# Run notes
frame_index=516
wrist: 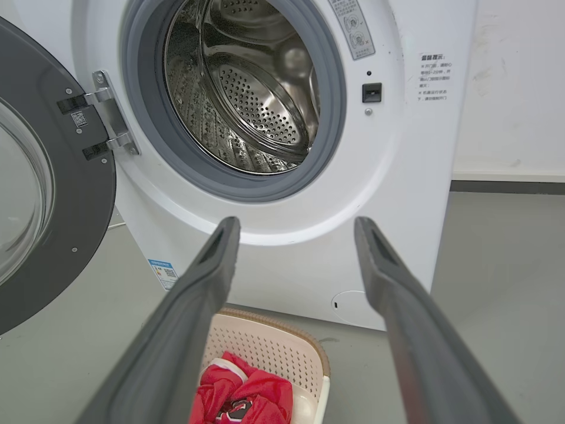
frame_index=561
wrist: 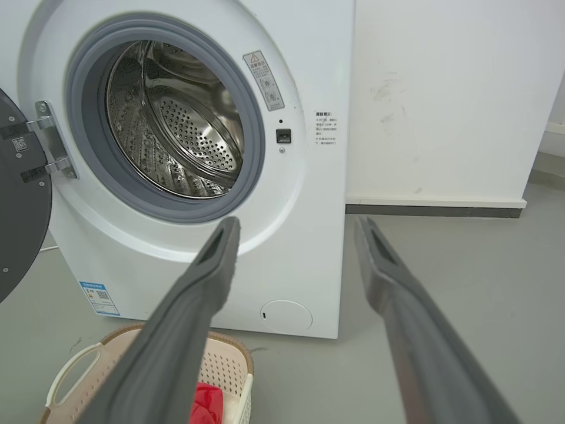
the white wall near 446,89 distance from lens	884 millimetres
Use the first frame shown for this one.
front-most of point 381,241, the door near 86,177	Point 381,241
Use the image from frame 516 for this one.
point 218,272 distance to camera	89 millimetres
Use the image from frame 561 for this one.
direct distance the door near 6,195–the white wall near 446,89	1105 millimetres
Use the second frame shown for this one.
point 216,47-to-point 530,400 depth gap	123 millimetres
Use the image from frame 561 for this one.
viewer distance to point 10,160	457 millimetres
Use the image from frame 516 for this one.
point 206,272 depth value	87 millimetres
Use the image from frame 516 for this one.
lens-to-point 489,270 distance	689 millimetres
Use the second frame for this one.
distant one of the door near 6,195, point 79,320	Point 79,320
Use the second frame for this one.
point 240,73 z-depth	418 millimetres
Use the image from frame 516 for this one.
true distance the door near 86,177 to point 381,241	508 millimetres
